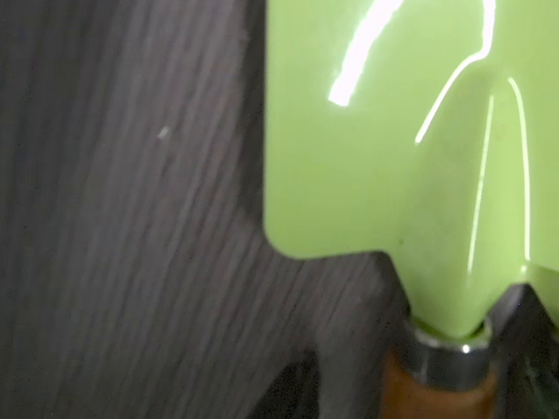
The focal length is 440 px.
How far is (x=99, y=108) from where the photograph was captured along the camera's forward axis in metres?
0.079

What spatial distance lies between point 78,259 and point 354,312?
0.168 feet

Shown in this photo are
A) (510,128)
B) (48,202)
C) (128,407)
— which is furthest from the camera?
(128,407)

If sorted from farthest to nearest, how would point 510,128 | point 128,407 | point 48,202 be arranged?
point 128,407 > point 48,202 > point 510,128

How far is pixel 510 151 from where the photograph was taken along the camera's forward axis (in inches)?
2.53

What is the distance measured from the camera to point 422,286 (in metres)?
0.075

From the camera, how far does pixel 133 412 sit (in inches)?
4.30

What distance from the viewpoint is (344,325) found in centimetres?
9.4

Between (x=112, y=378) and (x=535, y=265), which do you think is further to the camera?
(x=112, y=378)

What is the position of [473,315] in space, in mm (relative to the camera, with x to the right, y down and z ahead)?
(34, 17, 73)

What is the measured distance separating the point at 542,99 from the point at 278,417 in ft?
0.223

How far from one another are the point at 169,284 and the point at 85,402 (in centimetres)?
3.2

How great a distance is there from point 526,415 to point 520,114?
5.1 centimetres

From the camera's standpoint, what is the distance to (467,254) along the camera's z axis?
2.73 inches

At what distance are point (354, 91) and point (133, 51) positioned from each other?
0.115ft

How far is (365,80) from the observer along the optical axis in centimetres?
6.4

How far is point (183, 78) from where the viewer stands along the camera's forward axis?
0.247 feet

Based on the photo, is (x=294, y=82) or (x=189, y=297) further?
(x=189, y=297)

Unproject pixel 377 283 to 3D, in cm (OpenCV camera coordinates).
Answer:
(2.0, 1.4, 8.9)

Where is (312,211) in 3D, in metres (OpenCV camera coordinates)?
(0.006, 0.000, 0.075)

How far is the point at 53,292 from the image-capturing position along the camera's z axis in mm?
97

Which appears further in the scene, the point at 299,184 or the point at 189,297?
the point at 189,297

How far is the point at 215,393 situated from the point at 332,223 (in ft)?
0.161
